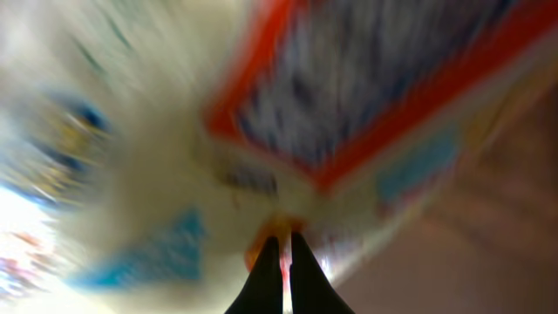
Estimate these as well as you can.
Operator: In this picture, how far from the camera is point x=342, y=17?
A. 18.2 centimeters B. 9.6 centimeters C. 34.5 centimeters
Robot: B. 9.6 centimeters
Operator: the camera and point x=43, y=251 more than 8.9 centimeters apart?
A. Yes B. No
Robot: A. Yes
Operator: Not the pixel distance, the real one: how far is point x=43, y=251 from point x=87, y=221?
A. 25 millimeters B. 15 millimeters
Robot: A. 25 millimeters
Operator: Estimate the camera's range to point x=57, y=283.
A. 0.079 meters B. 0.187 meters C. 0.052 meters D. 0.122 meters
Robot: D. 0.122 meters
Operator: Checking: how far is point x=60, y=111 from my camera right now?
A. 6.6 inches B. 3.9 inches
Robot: B. 3.9 inches
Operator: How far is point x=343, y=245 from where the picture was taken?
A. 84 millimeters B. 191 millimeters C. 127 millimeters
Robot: C. 127 millimeters
